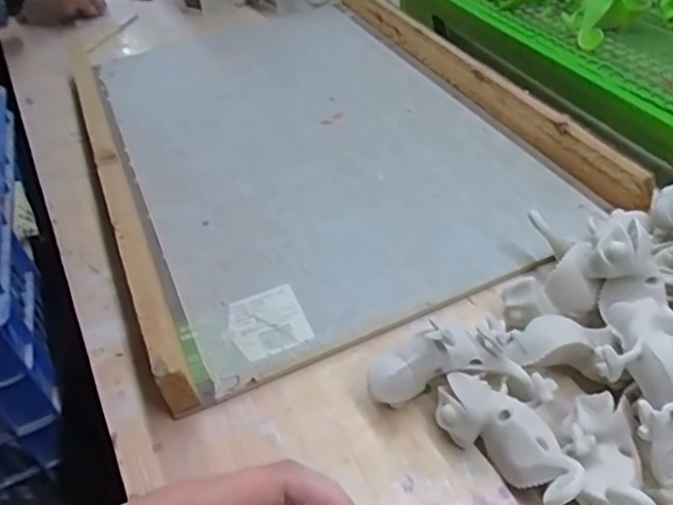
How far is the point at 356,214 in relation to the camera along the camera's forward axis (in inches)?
21.25

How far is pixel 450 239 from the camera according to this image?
0.496 metres

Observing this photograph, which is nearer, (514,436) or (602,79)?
(514,436)

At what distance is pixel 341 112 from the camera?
678mm

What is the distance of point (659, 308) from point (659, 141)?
0.217 m

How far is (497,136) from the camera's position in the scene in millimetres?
601

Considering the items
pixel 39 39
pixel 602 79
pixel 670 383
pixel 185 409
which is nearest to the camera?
pixel 670 383

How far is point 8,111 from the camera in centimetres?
84.6

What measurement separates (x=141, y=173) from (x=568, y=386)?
45.2 cm

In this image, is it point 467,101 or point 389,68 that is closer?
point 467,101

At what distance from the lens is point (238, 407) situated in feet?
1.335

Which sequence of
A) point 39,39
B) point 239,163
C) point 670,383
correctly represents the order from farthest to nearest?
point 39,39 > point 239,163 > point 670,383

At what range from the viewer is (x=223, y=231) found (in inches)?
21.28

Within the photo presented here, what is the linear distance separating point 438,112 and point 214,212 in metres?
0.270

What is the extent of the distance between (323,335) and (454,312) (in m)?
0.098

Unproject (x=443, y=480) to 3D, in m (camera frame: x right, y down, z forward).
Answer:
(0.063, 0.133, 0.352)

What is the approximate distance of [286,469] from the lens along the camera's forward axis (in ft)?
0.810

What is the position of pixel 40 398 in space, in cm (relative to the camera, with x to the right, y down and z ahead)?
(-27.8, 13.8, 58.4)

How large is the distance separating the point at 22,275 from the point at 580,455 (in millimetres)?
591

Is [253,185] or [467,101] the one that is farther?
[467,101]

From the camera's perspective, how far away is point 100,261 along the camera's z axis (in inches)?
21.29

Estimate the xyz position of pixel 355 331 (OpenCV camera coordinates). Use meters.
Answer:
(0.014, 0.057, 0.436)

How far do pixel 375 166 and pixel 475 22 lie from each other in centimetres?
28.7
